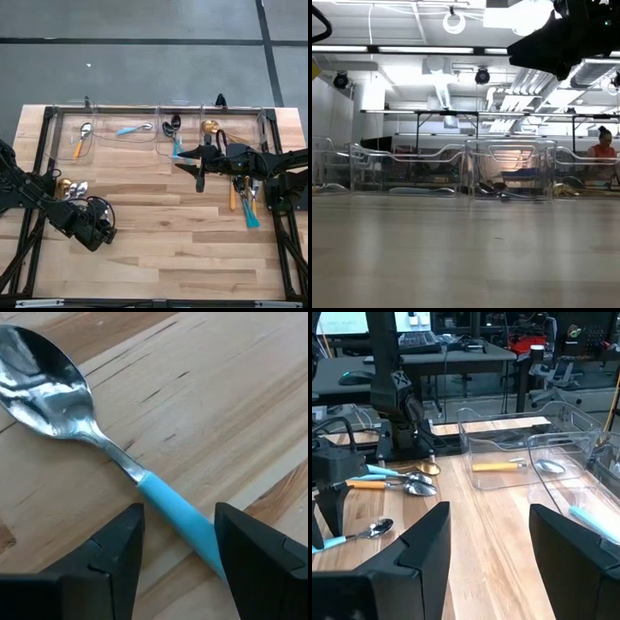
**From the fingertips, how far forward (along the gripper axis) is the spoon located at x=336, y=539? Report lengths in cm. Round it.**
24 centimetres.

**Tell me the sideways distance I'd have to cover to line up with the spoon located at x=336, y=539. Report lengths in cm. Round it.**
21 centimetres left.

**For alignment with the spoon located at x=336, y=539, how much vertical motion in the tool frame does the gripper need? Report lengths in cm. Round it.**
18 centimetres down.

